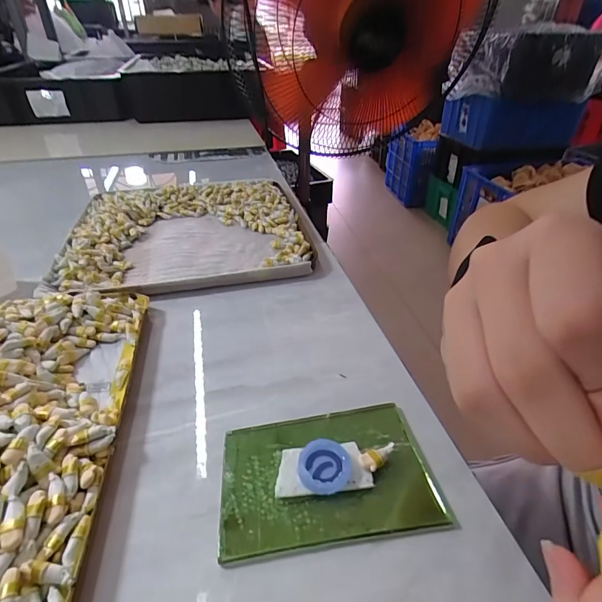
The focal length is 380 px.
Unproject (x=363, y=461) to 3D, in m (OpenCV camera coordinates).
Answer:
(0.031, 0.081, 0.190)

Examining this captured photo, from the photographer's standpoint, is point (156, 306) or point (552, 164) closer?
point (156, 306)

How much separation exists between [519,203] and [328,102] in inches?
18.05

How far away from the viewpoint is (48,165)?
0.61 m

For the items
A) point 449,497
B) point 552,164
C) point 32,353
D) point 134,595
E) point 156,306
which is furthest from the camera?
point 552,164

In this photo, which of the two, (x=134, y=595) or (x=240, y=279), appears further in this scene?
(x=240, y=279)

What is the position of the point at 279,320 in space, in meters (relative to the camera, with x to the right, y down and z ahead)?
(-0.017, 0.015, 0.295)

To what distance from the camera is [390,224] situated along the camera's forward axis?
1.85m

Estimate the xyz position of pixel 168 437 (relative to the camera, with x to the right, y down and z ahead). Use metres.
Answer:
(-0.075, 0.077, 0.214)

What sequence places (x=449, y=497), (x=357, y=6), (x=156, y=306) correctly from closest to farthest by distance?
(x=449, y=497) < (x=156, y=306) < (x=357, y=6)

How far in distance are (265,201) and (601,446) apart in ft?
1.34

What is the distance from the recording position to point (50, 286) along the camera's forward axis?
31.4 centimetres

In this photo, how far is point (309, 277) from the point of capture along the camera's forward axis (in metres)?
0.34

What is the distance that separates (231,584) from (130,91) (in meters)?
0.89

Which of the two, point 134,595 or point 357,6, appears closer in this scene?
point 134,595

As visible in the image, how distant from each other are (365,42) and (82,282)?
56.9cm

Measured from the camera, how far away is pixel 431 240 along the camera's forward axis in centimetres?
191.2

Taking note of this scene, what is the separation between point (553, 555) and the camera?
114mm

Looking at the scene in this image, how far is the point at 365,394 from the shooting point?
236 mm

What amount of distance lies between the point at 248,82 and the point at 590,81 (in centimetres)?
166.7

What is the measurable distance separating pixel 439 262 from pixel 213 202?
163.8cm

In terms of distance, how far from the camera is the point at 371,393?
0.24 m

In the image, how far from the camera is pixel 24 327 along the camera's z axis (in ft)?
0.82
